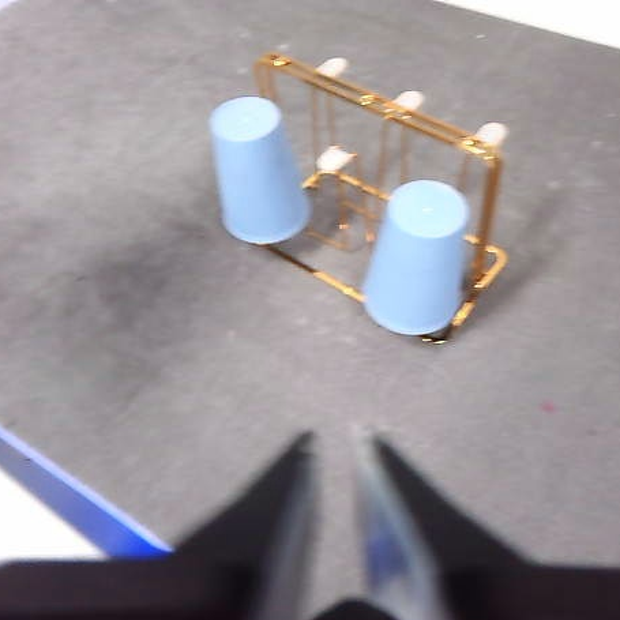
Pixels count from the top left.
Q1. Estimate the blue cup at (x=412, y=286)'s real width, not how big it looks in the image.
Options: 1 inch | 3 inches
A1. 3 inches

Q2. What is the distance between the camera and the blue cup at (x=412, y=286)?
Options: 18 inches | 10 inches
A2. 18 inches

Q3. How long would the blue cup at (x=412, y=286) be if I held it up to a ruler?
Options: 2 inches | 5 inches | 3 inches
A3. 5 inches

